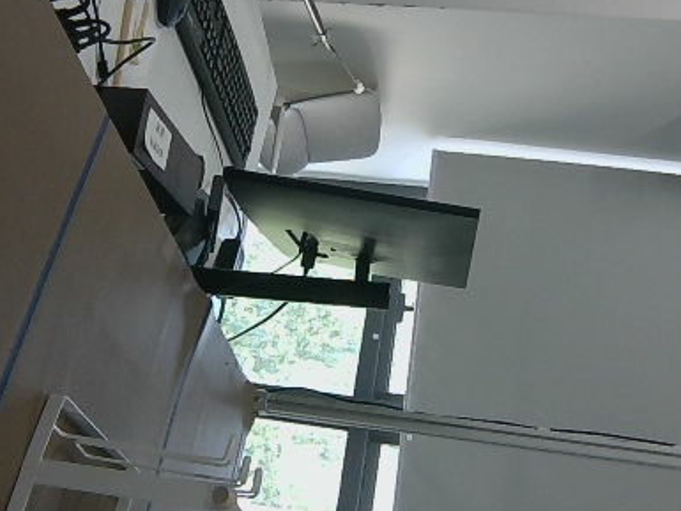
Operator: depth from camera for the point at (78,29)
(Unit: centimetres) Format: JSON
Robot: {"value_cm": 77.6}
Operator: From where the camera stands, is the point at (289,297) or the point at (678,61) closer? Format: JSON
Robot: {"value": "point at (289,297)"}
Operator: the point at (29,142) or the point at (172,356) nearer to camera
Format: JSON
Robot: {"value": "point at (29,142)"}
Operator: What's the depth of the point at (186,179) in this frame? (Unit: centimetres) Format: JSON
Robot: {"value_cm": 107.6}
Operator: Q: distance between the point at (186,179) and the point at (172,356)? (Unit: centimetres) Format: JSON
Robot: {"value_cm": 23.8}
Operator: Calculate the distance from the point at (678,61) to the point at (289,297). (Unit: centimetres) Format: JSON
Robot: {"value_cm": 159.8}
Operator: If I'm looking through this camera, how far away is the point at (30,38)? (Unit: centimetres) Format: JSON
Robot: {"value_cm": 60.4}
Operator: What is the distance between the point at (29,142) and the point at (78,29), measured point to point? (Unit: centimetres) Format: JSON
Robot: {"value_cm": 20.6}
